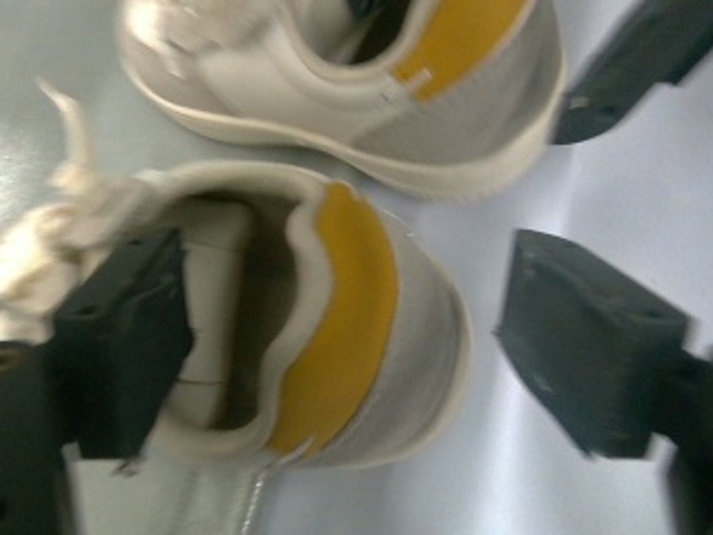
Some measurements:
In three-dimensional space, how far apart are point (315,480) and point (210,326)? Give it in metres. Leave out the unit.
0.075
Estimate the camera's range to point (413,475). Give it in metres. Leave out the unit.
0.144
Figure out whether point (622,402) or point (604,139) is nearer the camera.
point (622,402)
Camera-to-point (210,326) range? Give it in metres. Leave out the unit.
0.098
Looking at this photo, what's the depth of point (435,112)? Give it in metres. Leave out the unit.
0.115
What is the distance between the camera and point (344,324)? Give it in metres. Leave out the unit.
0.080
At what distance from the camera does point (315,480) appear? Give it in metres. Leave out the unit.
0.148
